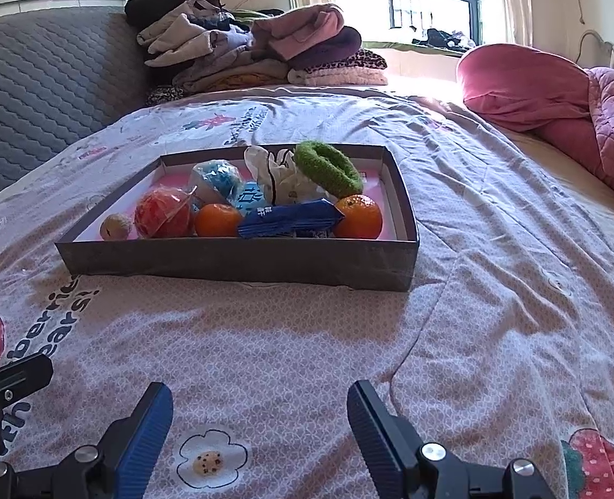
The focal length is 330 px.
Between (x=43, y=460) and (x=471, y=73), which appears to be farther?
(x=471, y=73)

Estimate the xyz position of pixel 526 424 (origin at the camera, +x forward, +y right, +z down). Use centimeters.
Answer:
(11.9, 11.2, 7.8)

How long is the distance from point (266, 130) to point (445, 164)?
12.24 inches

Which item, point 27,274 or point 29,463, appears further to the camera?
point 27,274

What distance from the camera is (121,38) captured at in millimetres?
1041

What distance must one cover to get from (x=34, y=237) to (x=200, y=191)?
24.6cm

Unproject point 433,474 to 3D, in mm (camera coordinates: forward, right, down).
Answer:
(62, 33, 52)

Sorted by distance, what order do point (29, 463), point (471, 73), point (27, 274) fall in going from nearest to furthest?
point (29, 463), point (27, 274), point (471, 73)

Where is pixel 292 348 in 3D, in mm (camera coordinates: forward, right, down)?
(172, -7, 53)

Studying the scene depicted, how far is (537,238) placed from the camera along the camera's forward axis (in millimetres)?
270

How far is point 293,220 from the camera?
217mm

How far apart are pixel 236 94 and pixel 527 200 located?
0.827 m

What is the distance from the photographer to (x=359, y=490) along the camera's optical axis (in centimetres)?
10.9

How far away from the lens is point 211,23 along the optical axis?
1170mm

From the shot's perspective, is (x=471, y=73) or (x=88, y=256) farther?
(x=471, y=73)

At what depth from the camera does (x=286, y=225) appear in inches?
8.51

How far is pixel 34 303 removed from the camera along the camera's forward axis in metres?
0.211

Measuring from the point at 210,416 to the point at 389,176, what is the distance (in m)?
0.297

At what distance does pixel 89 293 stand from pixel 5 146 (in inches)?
30.42

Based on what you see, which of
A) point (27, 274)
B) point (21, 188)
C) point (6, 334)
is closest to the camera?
point (6, 334)

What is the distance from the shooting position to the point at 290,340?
17.7 cm

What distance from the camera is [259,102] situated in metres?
0.781

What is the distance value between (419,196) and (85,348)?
329 mm
